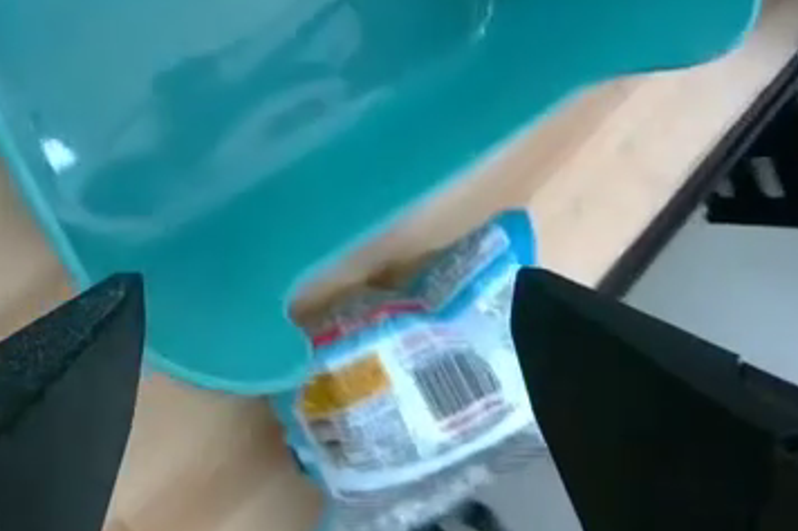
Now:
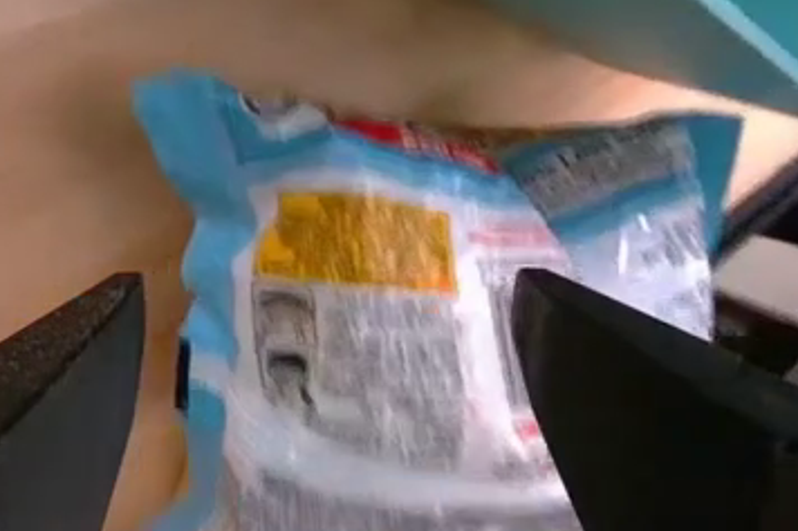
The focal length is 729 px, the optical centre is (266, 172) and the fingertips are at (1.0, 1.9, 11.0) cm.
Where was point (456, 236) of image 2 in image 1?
[383, 358]
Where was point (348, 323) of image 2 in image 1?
[346, 423]
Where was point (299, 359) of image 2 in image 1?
[335, 442]
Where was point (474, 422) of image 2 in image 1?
[417, 438]
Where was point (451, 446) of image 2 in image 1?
[412, 451]
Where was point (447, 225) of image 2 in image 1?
[376, 356]
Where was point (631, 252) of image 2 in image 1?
[475, 321]
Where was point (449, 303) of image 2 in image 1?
[390, 392]
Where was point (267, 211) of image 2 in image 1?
[299, 391]
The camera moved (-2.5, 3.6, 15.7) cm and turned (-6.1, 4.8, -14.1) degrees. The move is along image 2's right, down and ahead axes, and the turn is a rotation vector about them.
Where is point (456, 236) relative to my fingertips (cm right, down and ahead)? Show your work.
In image 1: (383, 358)
Lens distortion: small
Corrected for the turn = (383, 358) rotated by (6.1, -4.8, 14.1) degrees = (282, 292)
Parallax in x = 282 - 456 = -174 px
Pixels from centre = 282 - 266 = 16 px
Depth = (focal length * move right - pixels from centre * move ahead) / parallax = (729 * (-2.5) - 16 * 15.7) / (-174) = (-1822.5 - 251.2) / (-174) = -2073.7 / (-174) = 11.9 cm
Right of the camera = (x - centre x) * depth / focal length = (456 - 266) * 11.9 / 729 = 3.1 cm
Down from the camera = (y - centre y) * depth / focal length = (236 - 172) * 11.9 / 729 = 1.0 cm
From the fingertips = (right, down, depth) - fingertips = (3.1, 1.0, 11.9) - (1.0, 1.9, 11.0) = (2.1, -0.9, 0.9) cm
Between the fingers? maybe
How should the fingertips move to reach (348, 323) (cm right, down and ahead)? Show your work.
In image 1: (346, 423)
Lens distortion: small
Corrected for the turn = (346, 423) rotated by (6.1, -4.8, 14.1) degrees = (232, 343)
Parallax in x = 232 - 348 = -116 px
Pixels from centre = 232 - 266 = -34 px
Depth = (focal length * move right - pixels from centre * move ahead) / parallax = (729 * (-2.5) - (-34) * 15.7) / (-116) = (-1822.5 - (-533.8)) / (-116) = -1288.7 / (-116) = 11.1 cm
Right of the camera = (x - centre x) * depth / focal length = (348 - 266) * 11.1 / 729 = 1.2 cm
Down from the camera = (y - centre y) * depth / focal length = (323 - 172) * 11.1 / 729 = 2.3 cm
From the fingertips = (right, down, depth) - fingertips = (1.2, 2.3, 11.1) - (1.0, 1.9, 11.0) = (0.2, 0.4, 0.1) cm
Between the fingers? yes
